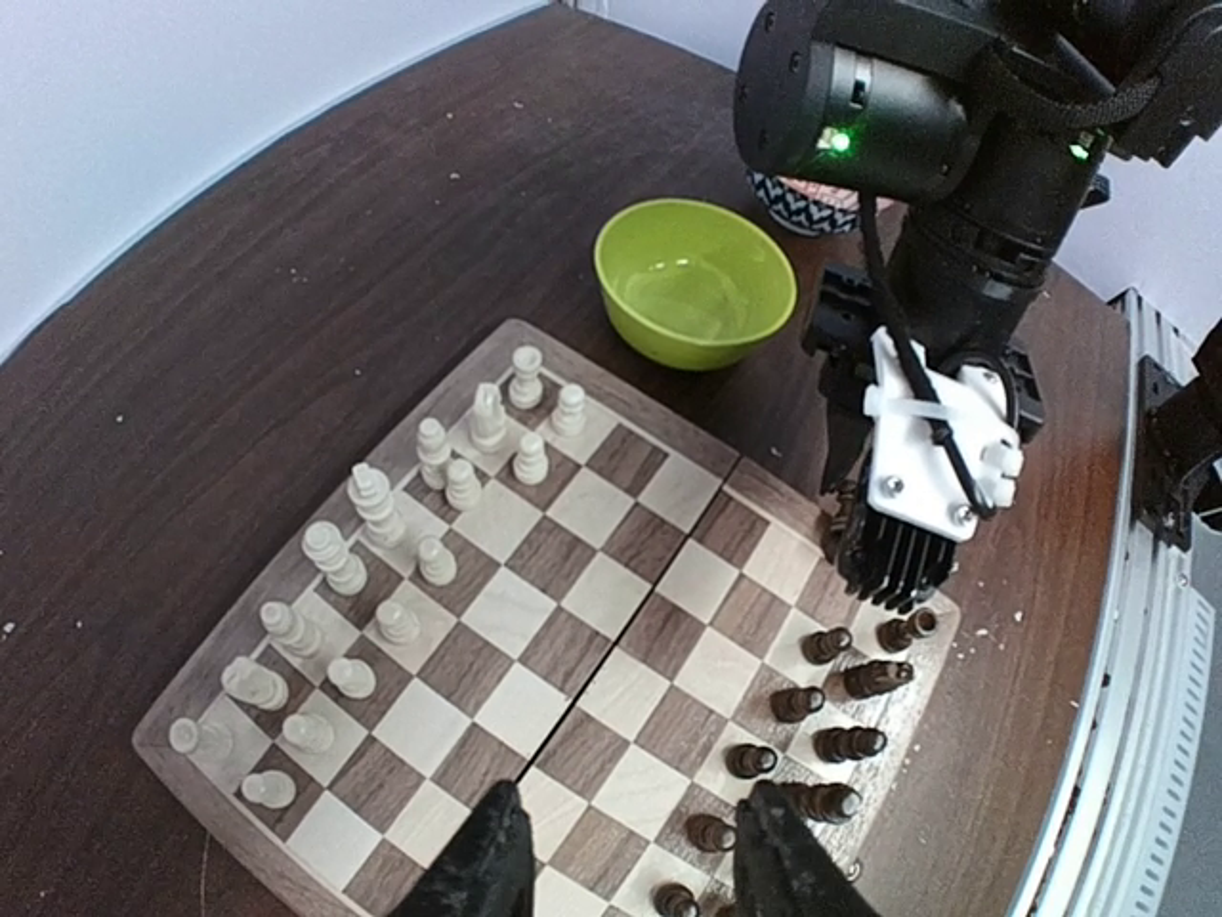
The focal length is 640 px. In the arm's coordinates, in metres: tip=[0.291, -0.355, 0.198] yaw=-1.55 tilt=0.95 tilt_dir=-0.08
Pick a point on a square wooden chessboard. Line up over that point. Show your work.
Square wooden chessboard: at (621, 621)
Spot straight below the gripper: (578, 808)
Offset right in the picture ≈ 0.015 m
Offset up in the picture ≈ 0.079 m
Picture right, in the arm's axes = (cos(yaw), sin(yaw)) = (cos(-1.55), sin(-1.55)) = (0.021, -1.000)
Picture up, in the arm's axes = (-sin(yaw), cos(yaw)) = (1.000, 0.021)
Move = offset right × picture right + offset up × picture up = 0.015 × (0.021, -1.000) + 0.079 × (1.000, 0.021) = (0.079, -0.013) m
New position = tip + move = (0.291, -0.355) + (0.079, -0.013) = (0.370, -0.368) m
Length of the move = √(0.079² + (-0.013)²) = 0.080 m
Lined up before moving (within 0.02 m)? 0.080 ≥ 0.02, so no
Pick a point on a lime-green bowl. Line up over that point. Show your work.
Lime-green bowl: at (697, 285)
Spot straight below the gripper: (578, 808)
Offset right in the picture ≈ 0.059 m
Offset up in the picture ≈ 0.288 m
Picture right, in the arm's axes = (cos(yaw), sin(yaw)) = (cos(-1.55), sin(-1.55)) = (0.021, -1.000)
Picture up, in the arm's axes = (-sin(yaw), cos(yaw)) = (1.000, 0.021)
Move = offset right × picture right + offset up × picture up = 0.059 × (0.021, -1.000) + 0.288 × (1.000, 0.021) = (0.289, -0.053) m
New position = tip + move = (0.291, -0.355) + (0.289, -0.053) = (0.580, -0.408) m
Length of the move = √(0.289² + (-0.053)²) = 0.294 m
Lined up before moving (within 0.02 m)? 0.294 ≥ 0.02, so no
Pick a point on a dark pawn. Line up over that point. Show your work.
Dark pawn: at (837, 746)
Spot straight below the gripper: (578, 808)
Offset right in the picture ≈ 0.104 m
Offset up in the picture ≈ 0.023 m
Picture right, in the arm's axes = (cos(yaw), sin(yaw)) = (cos(-1.55), sin(-1.55)) = (0.021, -1.000)
Picture up, in the arm's axes = (-sin(yaw), cos(yaw)) = (1.000, 0.021)
Move = offset right × picture right + offset up × picture up = 0.104 × (0.021, -1.000) + 0.023 × (1.000, 0.021) = (0.025, -0.104) m
New position = tip + move = (0.291, -0.355) + (0.025, -0.104) = (0.316, -0.459) m
Length of the move = √(0.025² + (-0.104)²) = 0.107 m
Lined up before moving (within 0.02 m)? 0.107 ≥ 0.02, so no
